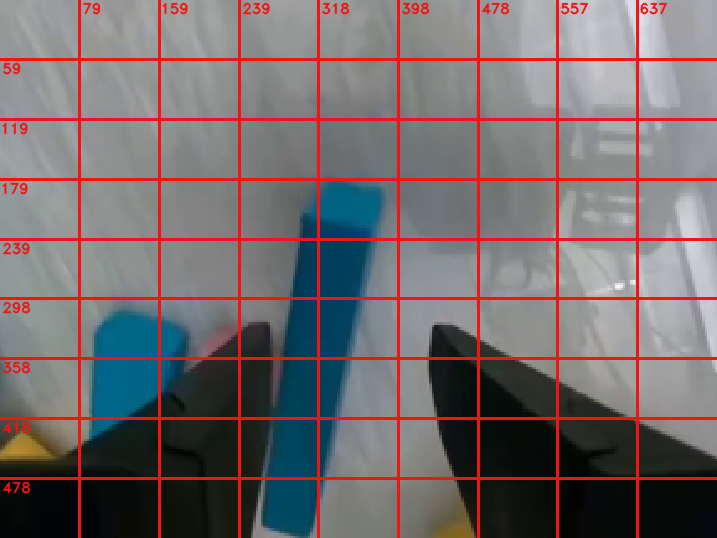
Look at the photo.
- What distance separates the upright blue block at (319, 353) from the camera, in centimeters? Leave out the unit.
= 12.4
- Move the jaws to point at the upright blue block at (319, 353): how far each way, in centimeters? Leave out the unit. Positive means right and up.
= (-0.6, -1.0)
